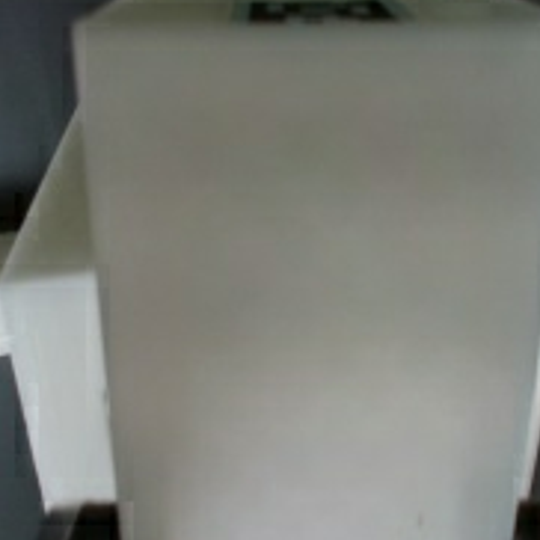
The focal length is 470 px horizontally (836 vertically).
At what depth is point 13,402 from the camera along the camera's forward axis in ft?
0.848

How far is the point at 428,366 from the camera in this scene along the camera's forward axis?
6.7cm

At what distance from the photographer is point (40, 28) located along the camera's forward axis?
20.9 cm

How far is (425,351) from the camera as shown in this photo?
0.219 ft

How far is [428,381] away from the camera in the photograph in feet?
0.222

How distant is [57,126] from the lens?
222 mm

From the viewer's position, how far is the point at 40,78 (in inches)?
8.48

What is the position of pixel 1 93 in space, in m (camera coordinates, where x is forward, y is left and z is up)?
(0.216, 0.121, 0.045)

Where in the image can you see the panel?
(301,283)

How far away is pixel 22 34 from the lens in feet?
0.688

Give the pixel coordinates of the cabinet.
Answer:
(19, 283)

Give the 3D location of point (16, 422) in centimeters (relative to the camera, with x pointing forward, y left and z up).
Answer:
(26.2, 14.0, -4.8)
